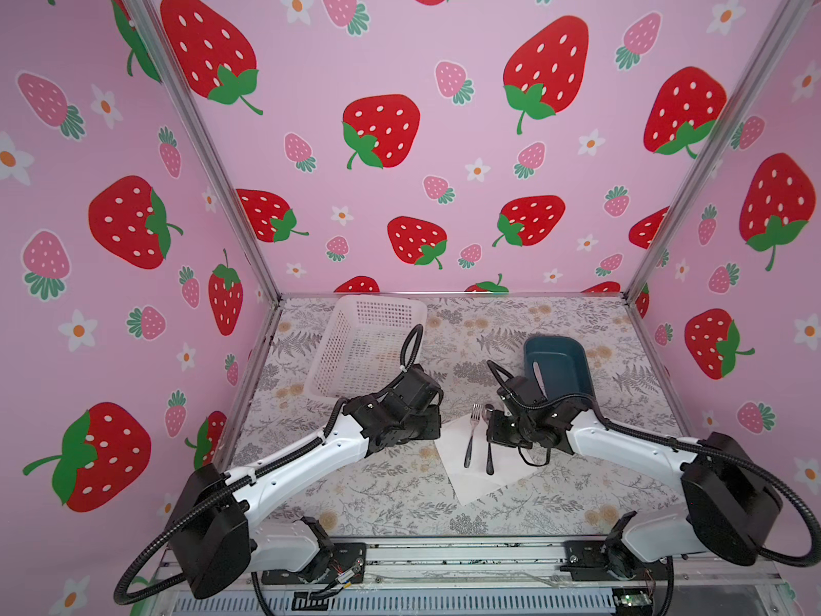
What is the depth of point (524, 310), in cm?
120.6
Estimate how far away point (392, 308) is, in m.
1.11
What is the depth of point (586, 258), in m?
1.18
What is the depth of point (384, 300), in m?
1.09
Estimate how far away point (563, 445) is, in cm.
61.8
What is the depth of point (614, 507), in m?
0.83
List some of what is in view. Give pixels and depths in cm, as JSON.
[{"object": "right aluminium corner post", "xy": [682, 223], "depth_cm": 103.6}, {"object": "aluminium base rail", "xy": [404, 576], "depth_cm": 74.5}, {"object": "aluminium corner frame post", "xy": [270, 268], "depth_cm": 119.4}]
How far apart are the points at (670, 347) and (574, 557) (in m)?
0.68
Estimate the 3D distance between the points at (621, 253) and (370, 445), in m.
1.00
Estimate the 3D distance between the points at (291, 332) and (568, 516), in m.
0.90
